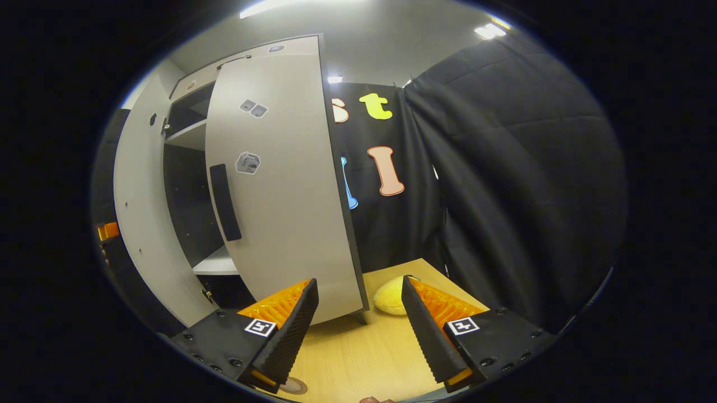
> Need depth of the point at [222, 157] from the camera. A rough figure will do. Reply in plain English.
Around 24 cm.
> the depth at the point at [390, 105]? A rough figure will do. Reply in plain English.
The camera is 104 cm from the point at [390, 105].
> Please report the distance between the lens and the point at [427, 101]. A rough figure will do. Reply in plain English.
Approximately 88 cm.
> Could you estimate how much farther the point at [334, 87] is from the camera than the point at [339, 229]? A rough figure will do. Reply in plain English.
57 cm behind.
